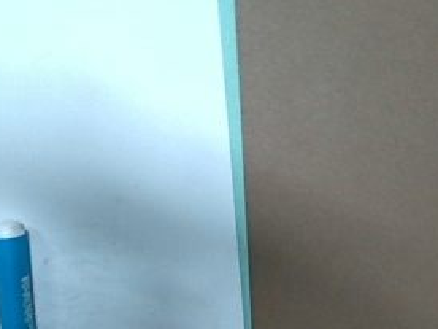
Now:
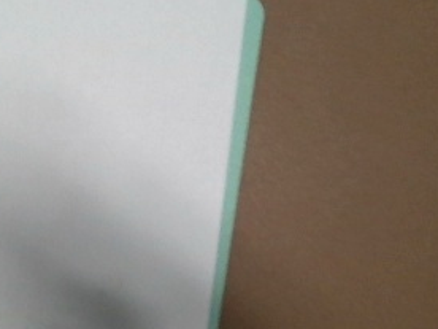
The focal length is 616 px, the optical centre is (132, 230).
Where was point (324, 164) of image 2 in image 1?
[326, 16]
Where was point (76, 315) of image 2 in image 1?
[100, 231]
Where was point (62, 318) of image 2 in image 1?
[86, 237]
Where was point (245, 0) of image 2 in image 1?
out of view
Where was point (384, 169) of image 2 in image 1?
[394, 6]
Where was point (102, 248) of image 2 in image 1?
[111, 157]
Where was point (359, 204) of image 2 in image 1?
[373, 51]
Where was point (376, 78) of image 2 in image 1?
out of view
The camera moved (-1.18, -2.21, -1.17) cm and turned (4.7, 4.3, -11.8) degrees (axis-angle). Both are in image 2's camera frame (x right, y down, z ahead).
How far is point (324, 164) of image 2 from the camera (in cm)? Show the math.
Same point in image 1: (326, 16)
Lens distortion: small
Without the rotation = (326, 16) rotated by (-4.7, -4.3, 11.8) degrees = (305, 112)
Disparity in y = 112 - 164 = -52 px
Pixels from centre = 112 - 230 = -118 px
Depth = (focal length · move down - pixels from centre · move ahead) / disparity = (616 · (-2.21) - (-118) · (-1.17)) / (-52) = (-1361.36 - 138.06) / (-52) = -1499.42 / (-52) = 28.8 cm
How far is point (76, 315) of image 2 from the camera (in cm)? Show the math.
Same point in image 1: (100, 231)
Lens distortion: small
Without the rotation = (100, 231) rotated by (-4.7, -4.3, 11.8) degrees = (49, 270)
Disparity in y = 270 - 315 = -45 px
Pixels from centre = 270 - 230 = 40 px
Depth = (focal length · move down - pixels from centre · move ahead) / disparity = (616 · (-2.21) - 40 · (-1.17)) / (-45) = (-1361.36 - (-46.8)) / (-45) = -1314.56 / (-45) = 29.2 cm
